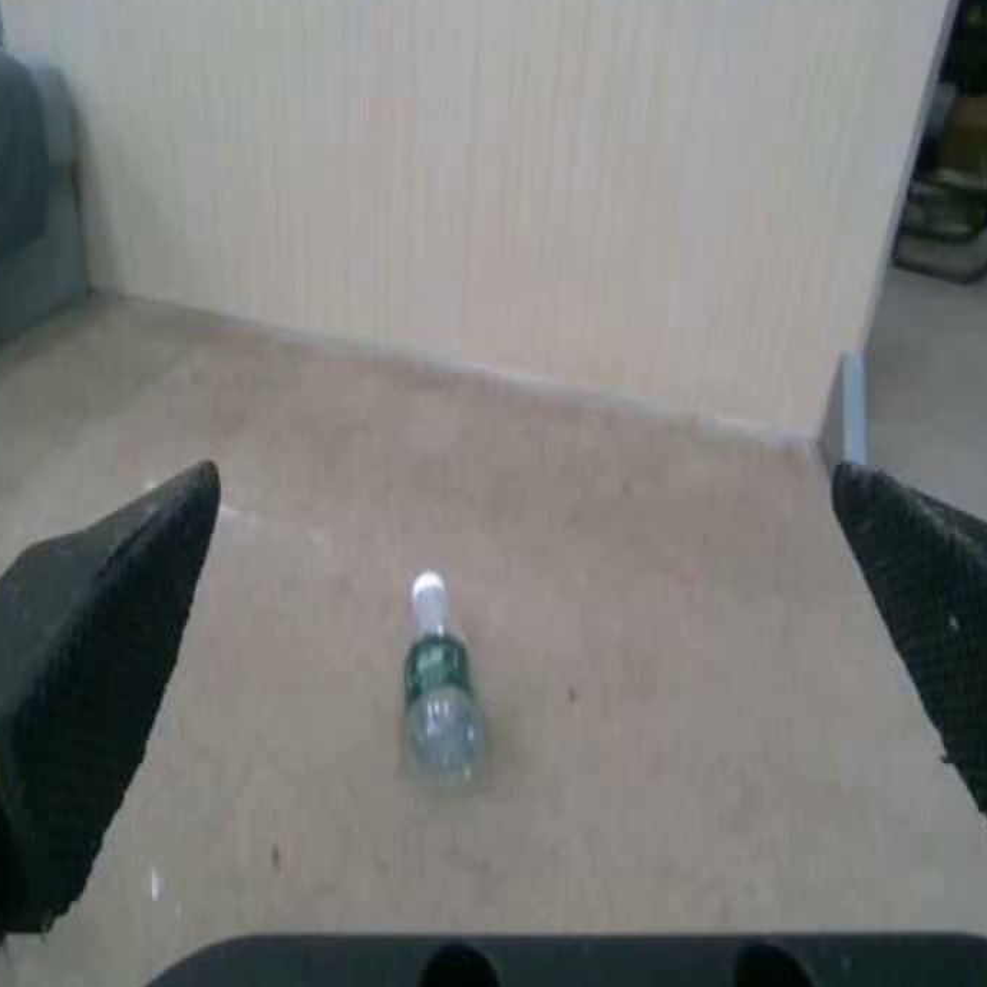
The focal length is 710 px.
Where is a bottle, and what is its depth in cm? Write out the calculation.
Position in the image: (439, 699)
Edges: (440, 575), (445, 777)
Span in the image = √((445 − 440)² + (777 − 575)²) = 202 px
Physical span ≈ 16.0 cm
Depth = focal length × physical span / span in the image = 710 × 16.0 / 202 = 56.2 cm
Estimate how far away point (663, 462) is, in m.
0.97
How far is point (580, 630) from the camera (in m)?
0.70
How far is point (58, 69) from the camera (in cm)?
112.1
